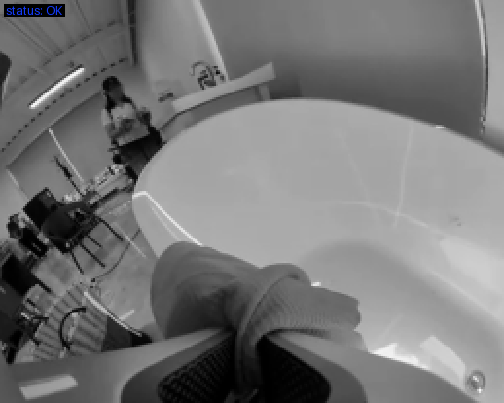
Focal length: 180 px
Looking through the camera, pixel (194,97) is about 70.1 cm away.
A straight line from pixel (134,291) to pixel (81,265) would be 138.3 cm long.
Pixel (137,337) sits 71.2 cm from the camera.
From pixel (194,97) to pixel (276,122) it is 34.1 cm.
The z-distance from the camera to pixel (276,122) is 67.8 cm.
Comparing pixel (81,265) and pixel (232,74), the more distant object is pixel (81,265).
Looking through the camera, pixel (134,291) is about 101.3 cm away.
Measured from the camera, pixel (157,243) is 23.6 cm away.
